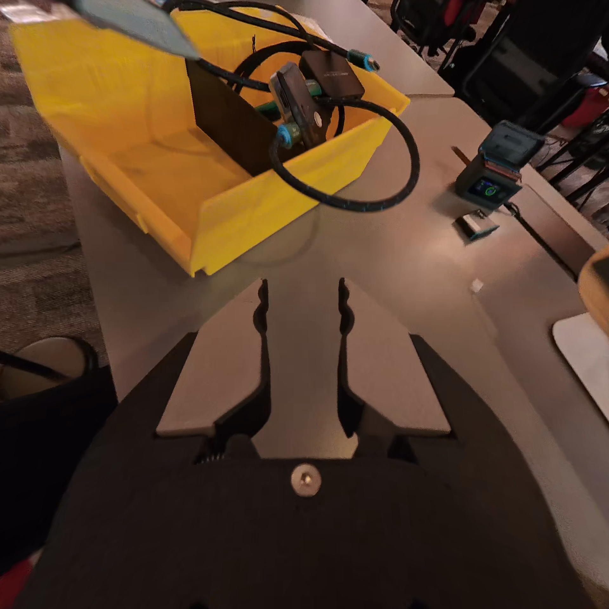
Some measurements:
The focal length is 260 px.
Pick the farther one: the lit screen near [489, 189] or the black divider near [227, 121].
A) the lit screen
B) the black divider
A
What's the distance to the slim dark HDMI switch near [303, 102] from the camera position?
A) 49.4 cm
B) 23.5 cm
B
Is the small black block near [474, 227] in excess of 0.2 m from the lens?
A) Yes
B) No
A
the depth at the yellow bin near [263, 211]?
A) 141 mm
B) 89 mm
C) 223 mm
C
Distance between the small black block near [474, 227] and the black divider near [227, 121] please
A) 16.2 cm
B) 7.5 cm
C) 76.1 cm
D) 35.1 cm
D
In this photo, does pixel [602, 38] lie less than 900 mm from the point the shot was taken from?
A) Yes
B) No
B
